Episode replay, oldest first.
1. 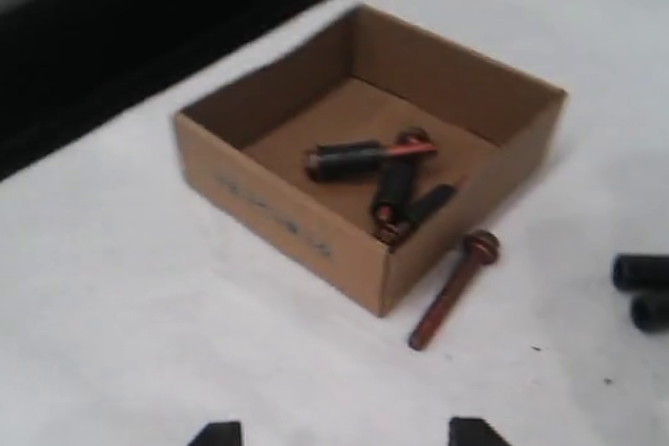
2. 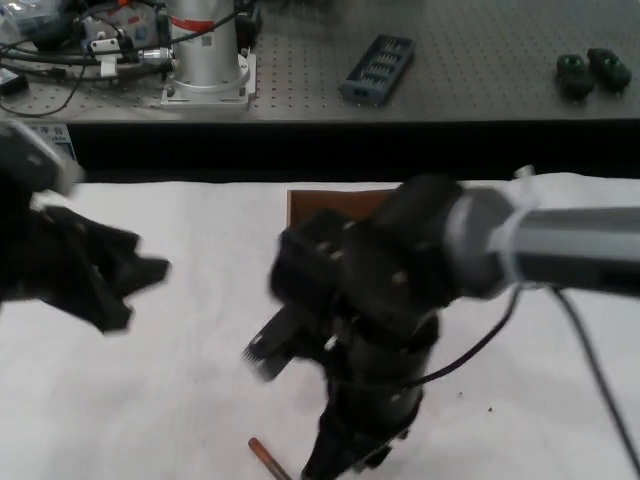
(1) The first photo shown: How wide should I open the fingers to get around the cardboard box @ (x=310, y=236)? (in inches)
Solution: Approximately 6.0 inches.
